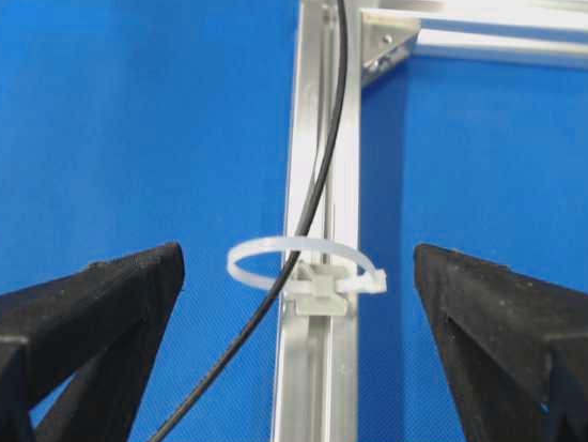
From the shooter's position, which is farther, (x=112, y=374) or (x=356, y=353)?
(x=356, y=353)

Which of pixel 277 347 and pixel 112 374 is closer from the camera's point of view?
pixel 112 374

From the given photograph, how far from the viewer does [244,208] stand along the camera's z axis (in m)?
0.302

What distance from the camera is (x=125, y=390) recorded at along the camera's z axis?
0.419 feet

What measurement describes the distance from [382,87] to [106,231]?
14.7 centimetres

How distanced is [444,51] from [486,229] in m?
0.095

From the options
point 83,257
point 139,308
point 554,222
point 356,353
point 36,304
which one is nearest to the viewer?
point 36,304

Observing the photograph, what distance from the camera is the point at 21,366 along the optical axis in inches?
3.57

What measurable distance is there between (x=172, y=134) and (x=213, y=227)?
0.051 meters

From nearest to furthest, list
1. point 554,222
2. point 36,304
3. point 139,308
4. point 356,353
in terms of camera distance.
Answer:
point 36,304, point 139,308, point 356,353, point 554,222

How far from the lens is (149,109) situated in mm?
322

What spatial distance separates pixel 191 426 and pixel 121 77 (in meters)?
0.165

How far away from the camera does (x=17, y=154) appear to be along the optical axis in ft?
1.004

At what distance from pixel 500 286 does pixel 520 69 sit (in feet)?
0.854

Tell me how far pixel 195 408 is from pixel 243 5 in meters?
0.202

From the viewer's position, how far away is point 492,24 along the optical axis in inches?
12.95

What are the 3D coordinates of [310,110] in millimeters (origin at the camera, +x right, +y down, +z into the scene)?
(7, -46, 293)

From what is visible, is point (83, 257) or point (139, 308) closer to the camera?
point (139, 308)

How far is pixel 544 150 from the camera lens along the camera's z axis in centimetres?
32.8

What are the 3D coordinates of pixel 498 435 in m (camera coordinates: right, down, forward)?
(0.035, 0.036, 0.117)

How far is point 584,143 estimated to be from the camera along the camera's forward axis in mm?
332

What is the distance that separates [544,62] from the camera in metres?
0.345

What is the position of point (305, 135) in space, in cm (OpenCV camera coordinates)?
(0.5, -3.5, 28.7)
